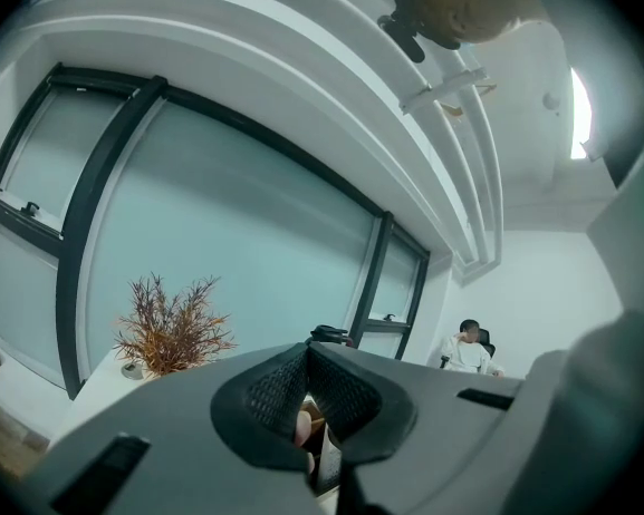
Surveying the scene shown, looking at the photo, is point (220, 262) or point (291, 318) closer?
point (220, 262)

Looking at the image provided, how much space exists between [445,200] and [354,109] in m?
1.015

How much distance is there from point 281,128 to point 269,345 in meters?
1.177

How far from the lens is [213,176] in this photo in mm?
663

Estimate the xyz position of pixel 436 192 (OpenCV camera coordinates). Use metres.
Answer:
(0.905, -0.507, 1.150)

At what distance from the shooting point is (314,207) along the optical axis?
3.278ft

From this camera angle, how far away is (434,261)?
1723 millimetres

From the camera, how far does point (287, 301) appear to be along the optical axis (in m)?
0.929

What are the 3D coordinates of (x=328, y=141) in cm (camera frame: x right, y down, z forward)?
(4.2, -58.4, 74.7)

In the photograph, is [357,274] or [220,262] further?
[357,274]

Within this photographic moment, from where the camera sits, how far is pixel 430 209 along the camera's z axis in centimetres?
117.8

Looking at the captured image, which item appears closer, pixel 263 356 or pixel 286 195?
pixel 263 356

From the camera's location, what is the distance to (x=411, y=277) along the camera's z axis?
1743 mm

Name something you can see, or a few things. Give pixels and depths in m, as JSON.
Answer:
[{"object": "dried plant", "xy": [170, 330], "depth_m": 0.215}]

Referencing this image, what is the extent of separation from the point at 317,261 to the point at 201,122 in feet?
3.321

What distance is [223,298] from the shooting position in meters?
0.726

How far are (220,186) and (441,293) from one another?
2.080 meters

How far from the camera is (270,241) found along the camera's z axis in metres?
0.854
